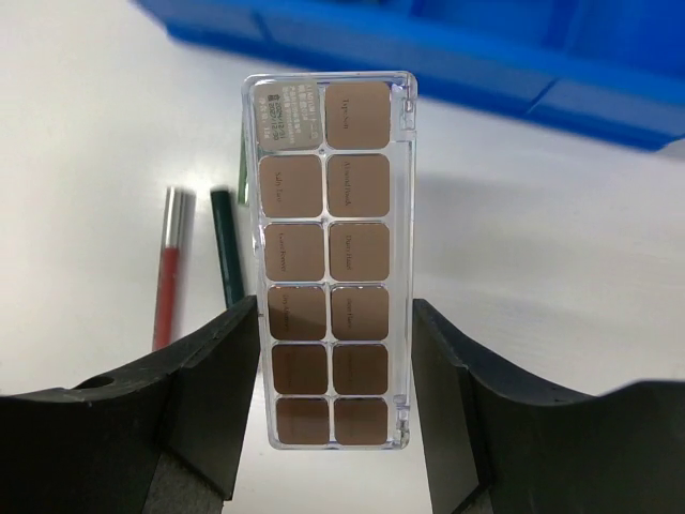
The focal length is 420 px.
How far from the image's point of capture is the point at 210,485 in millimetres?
95

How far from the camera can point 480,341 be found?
0.895ft

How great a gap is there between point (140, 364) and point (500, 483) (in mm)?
73

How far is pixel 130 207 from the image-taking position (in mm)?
298

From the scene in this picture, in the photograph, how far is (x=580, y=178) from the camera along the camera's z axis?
0.26 meters

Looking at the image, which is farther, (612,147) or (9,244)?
(9,244)

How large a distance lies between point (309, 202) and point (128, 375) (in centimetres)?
6.9

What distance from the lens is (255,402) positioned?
29.3 centimetres

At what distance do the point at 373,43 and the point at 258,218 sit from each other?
130mm

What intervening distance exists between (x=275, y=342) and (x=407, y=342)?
43 millimetres

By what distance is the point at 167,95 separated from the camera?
293 millimetres

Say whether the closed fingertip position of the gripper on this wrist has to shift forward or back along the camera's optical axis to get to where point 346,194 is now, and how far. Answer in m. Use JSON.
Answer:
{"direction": "back", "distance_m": 0.022}

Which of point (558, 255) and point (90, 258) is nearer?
point (558, 255)

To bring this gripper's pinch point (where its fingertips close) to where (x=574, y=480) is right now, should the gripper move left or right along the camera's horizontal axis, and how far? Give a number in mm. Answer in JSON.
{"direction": "right", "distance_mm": 30}

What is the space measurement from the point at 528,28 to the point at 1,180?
38.4cm

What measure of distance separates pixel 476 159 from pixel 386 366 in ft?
0.58

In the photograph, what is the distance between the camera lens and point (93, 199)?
0.990ft

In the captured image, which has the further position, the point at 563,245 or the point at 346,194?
the point at 563,245

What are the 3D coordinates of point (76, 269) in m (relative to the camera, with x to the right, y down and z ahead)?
(-0.202, 0.011, 0.305)

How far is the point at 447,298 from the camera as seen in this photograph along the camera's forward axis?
0.27 meters

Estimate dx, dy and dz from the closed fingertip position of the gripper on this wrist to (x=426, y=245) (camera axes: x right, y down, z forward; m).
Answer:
(0.054, -0.024, 0.125)

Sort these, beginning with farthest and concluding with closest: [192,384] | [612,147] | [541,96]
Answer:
[612,147]
[541,96]
[192,384]

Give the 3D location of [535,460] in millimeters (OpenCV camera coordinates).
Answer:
(24, 27, 54)

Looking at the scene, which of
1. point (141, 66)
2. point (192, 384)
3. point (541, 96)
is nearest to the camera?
point (192, 384)

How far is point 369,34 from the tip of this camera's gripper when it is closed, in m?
0.13

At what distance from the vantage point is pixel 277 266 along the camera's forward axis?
134 millimetres

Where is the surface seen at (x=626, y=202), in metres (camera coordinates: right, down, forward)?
(0.171, -0.032, 0.259)
